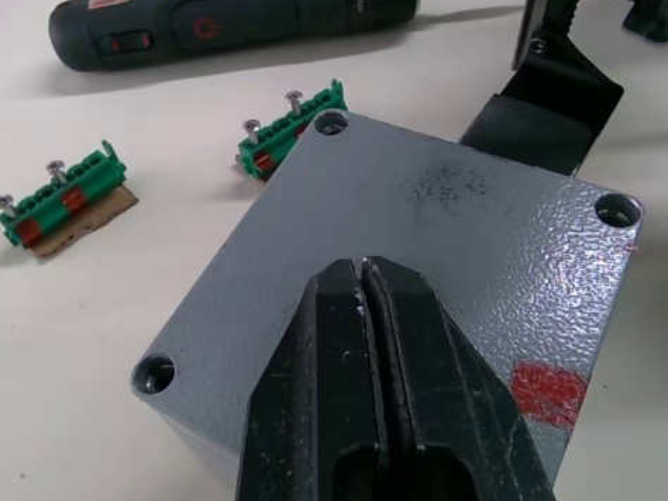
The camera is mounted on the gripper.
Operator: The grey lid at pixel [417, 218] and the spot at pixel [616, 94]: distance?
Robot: 3.1 inches
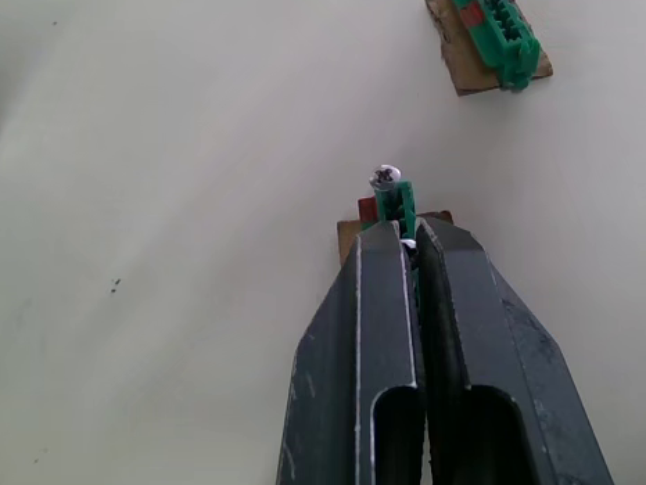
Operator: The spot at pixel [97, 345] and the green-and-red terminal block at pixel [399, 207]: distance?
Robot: 2.9 inches
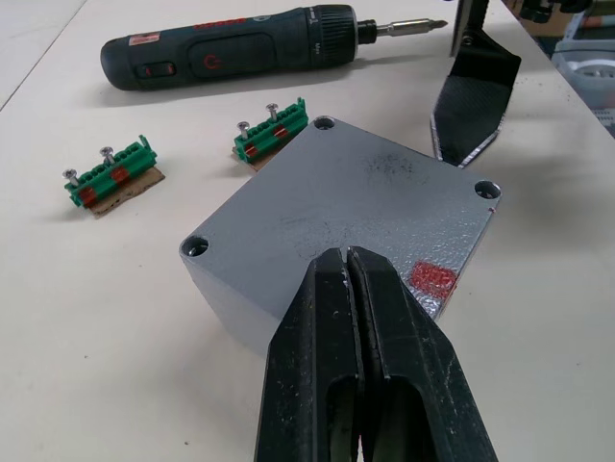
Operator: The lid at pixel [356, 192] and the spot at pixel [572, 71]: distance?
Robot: 47.9 inches
